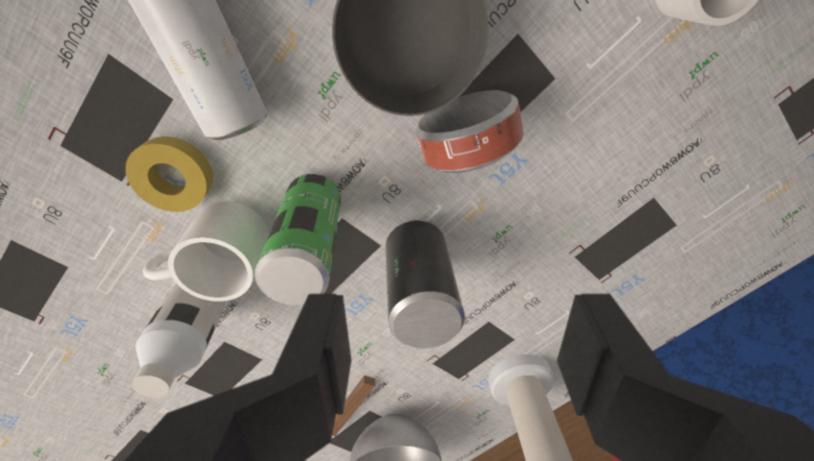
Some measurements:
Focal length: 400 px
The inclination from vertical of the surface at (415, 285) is 0°.
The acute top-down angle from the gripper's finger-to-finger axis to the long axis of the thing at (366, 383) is 59°.
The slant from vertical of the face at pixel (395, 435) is 9°.
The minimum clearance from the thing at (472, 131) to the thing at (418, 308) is 8.0 cm.
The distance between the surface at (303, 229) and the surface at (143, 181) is 17.6 cm.
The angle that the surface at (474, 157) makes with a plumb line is 83°.
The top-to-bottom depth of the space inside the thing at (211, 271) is 5.9 cm.
